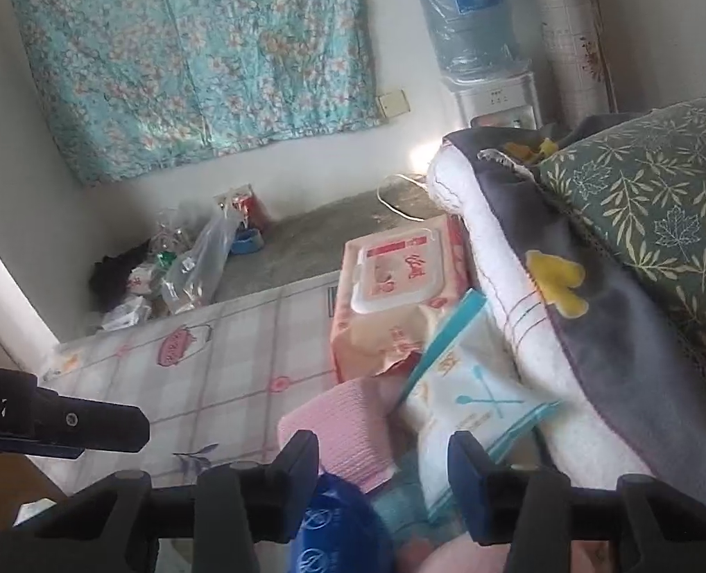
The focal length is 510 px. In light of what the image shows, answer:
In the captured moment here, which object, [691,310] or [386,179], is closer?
[691,310]

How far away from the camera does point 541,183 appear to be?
457 millimetres

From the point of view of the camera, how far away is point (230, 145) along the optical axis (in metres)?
2.007

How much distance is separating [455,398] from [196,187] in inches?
79.26

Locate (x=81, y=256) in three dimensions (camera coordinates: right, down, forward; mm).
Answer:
(-1168, -145, 2033)

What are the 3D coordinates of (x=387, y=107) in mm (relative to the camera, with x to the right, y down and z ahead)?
(126, -693, 1928)

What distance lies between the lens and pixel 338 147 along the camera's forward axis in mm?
2027

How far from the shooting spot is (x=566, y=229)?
1.269 ft

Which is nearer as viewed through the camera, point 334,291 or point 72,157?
point 334,291

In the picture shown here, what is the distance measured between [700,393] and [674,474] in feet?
0.168

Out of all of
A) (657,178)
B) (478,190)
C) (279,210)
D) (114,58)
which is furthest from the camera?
(279,210)

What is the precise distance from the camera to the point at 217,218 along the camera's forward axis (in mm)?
1950

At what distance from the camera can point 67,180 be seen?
2.021 metres

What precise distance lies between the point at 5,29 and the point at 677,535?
98.61 inches

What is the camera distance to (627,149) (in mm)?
399

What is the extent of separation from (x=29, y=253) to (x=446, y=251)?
71.65 inches

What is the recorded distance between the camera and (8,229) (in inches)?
64.60

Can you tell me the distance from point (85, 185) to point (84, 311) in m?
0.567

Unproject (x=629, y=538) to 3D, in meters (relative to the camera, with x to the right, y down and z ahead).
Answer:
(0.041, 0.037, 0.063)

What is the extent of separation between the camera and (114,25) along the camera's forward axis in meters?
1.706

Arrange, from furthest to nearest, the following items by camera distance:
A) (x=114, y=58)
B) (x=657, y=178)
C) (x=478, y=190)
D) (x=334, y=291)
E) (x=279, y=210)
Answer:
1. (x=279, y=210)
2. (x=114, y=58)
3. (x=334, y=291)
4. (x=478, y=190)
5. (x=657, y=178)

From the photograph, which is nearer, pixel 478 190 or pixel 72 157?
pixel 478 190

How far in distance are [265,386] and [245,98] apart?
1.675 meters
